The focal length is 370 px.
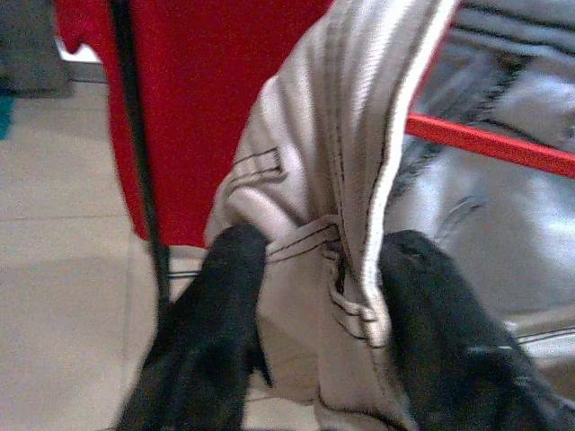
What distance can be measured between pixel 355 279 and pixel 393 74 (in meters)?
0.04

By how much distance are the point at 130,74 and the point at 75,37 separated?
0.418 feet

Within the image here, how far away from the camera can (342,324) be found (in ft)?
0.27

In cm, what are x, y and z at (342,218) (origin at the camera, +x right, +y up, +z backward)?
(1.2, -0.1, -8.6)

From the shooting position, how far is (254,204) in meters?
0.11

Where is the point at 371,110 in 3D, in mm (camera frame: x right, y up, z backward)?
(16, 21, -75)

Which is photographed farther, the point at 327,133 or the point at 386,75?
the point at 327,133

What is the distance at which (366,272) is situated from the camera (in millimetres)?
75

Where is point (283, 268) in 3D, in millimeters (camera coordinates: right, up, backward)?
(-3, -16, -110)

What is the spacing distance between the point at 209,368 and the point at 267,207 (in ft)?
0.19

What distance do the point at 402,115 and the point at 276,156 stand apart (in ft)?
0.15

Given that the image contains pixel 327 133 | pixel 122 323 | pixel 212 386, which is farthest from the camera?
pixel 122 323

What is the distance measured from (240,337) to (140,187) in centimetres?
60.4

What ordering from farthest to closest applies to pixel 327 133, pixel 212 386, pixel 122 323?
pixel 122 323
pixel 327 133
pixel 212 386

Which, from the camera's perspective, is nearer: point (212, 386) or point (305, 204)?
point (212, 386)

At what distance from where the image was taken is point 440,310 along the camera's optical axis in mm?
64

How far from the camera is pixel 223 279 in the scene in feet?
0.24

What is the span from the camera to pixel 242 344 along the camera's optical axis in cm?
6.4

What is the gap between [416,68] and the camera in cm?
7.2

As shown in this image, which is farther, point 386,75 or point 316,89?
point 316,89

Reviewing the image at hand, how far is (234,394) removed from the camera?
0.06 m

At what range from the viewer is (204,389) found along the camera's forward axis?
0.198 feet

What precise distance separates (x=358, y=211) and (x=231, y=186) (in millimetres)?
57
